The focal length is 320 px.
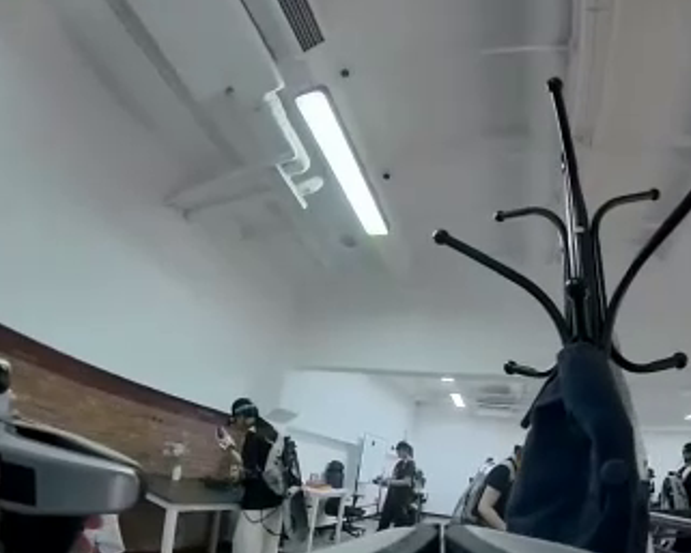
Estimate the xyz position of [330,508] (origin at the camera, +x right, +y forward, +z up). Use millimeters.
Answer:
(-347, 3519, -2904)

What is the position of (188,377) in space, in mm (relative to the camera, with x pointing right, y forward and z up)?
(-1435, 2811, -824)

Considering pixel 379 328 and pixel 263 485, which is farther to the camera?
pixel 379 328

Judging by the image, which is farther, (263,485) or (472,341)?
(472,341)

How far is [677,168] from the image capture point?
1.754 m

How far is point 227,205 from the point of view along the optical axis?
8.820 feet

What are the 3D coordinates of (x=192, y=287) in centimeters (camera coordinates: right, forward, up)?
(-137.1, 297.6, -5.3)

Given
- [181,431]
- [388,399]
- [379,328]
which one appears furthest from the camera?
[388,399]

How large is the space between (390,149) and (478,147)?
68.6 centimetres

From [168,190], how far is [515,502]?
3.254 metres

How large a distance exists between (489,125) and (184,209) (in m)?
2.510

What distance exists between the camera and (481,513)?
1370 millimetres

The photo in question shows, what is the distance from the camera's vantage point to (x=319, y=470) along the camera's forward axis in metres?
3.747

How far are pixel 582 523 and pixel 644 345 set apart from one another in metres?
3.301

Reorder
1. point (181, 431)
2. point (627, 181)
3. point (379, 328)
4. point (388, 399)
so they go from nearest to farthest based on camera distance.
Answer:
point (627, 181), point (181, 431), point (379, 328), point (388, 399)

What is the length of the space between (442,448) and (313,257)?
3314mm

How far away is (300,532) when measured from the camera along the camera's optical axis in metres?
2.139

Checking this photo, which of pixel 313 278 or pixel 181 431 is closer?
pixel 181 431

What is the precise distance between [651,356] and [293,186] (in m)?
3.366

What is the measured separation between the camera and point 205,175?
115.34 inches

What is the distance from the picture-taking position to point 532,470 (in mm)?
199

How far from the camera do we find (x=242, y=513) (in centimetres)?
210.6

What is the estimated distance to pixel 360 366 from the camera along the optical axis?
3413 millimetres
